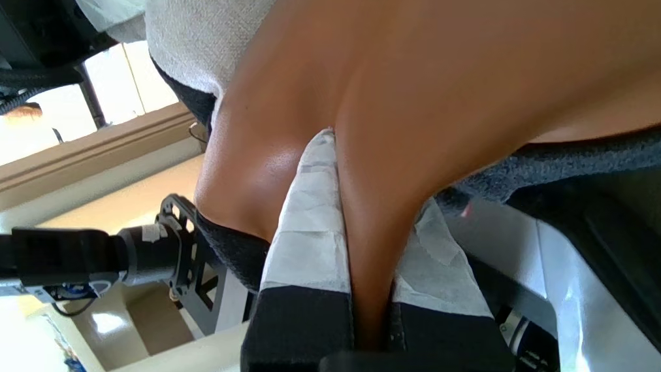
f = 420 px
camera-to-surface at (25, 207) distance: 1.2 meters.
the surface at (144, 153) camera depth: 1.4 meters.
depth to the surface at (215, 369): 0.6 meters.
distance from camera to the surface at (25, 204): 1.2 meters.
camera-to-surface at (604, 364) distance: 0.4 meters.
the surface at (128, 136) depth value: 1.3 meters.
